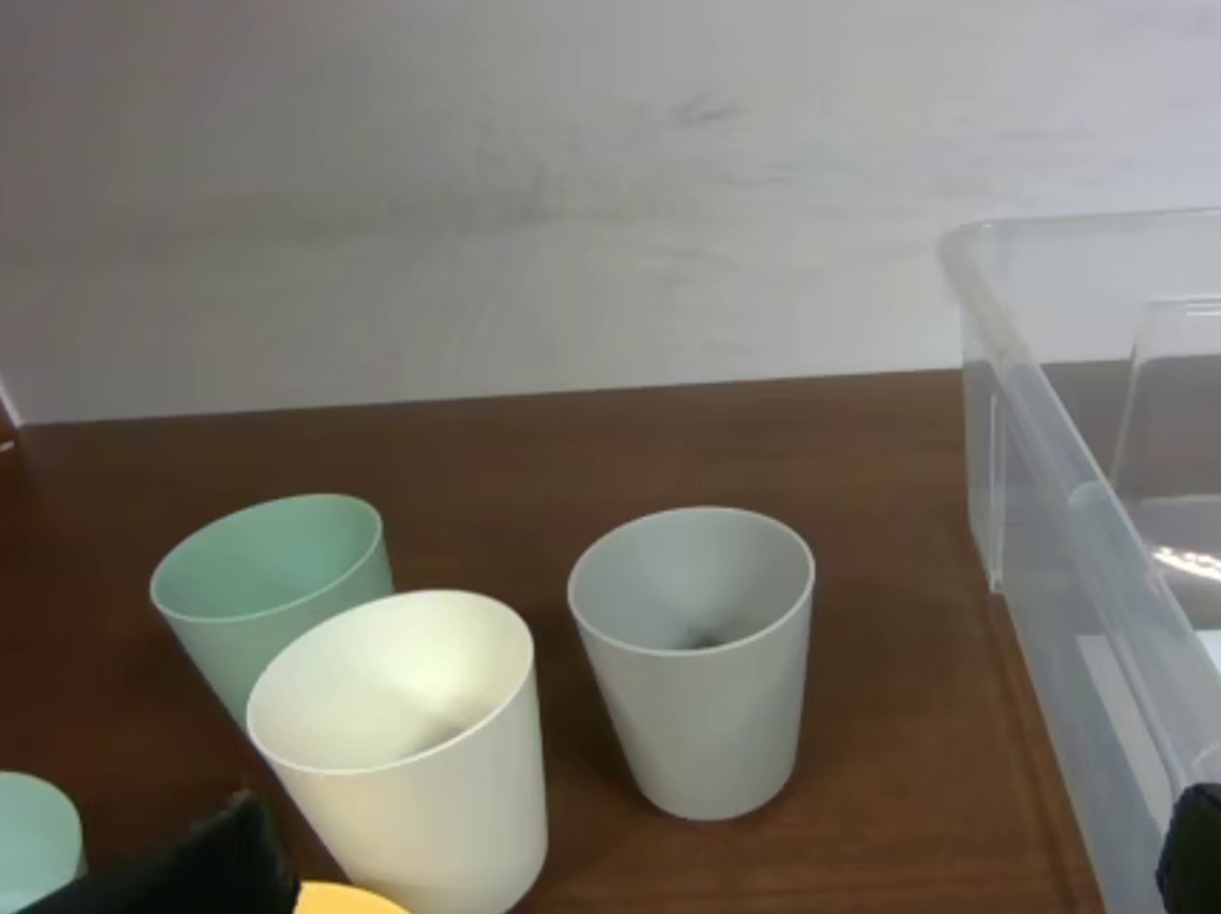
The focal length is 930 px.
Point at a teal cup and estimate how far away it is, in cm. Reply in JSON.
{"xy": [282, 566], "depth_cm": 35.4}
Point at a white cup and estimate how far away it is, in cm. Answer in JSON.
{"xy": [396, 733], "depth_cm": 30.2}
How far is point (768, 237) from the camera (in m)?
0.576
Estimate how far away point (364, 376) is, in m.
0.628
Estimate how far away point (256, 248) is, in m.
0.585
